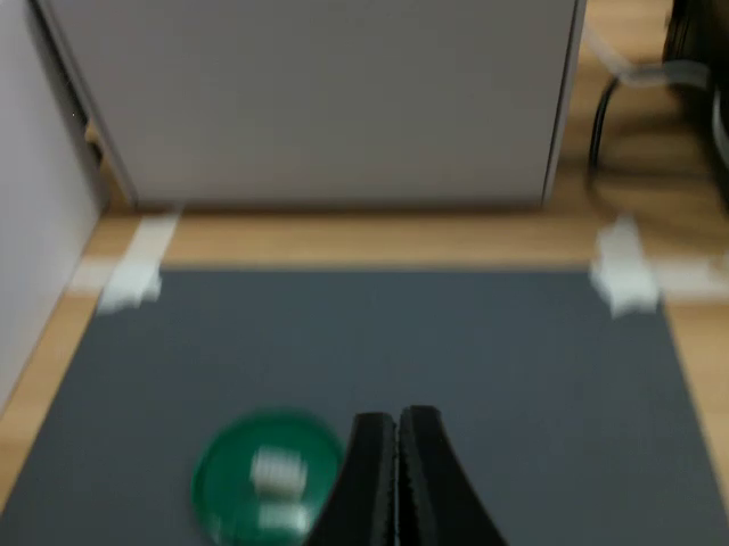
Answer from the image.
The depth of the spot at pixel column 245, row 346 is 47 cm.
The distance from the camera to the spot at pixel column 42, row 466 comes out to 41 cm.
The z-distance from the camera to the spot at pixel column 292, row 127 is 52 cm.
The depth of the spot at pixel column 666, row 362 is 44 cm.
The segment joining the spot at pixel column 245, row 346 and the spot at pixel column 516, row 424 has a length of 18 cm.
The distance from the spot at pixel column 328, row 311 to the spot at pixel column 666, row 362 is 22 cm.
